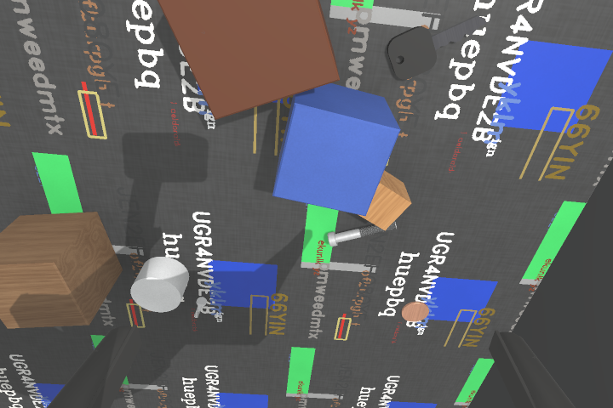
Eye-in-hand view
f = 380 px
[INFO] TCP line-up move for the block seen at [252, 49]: Left: 2.4 cm; up: 5.4 cm
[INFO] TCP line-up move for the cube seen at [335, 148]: Right: 0.8 cm; up: 1.2 cm
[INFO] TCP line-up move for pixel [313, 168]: Left: 0.2 cm; up: 0.2 cm
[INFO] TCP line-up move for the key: Right: 5.2 cm; up: 4.9 cm
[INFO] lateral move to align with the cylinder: Left: 10.2 cm
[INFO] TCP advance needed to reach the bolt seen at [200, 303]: 13.9 cm
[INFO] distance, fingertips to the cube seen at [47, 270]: 17.9 cm
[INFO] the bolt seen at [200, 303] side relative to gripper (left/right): Left
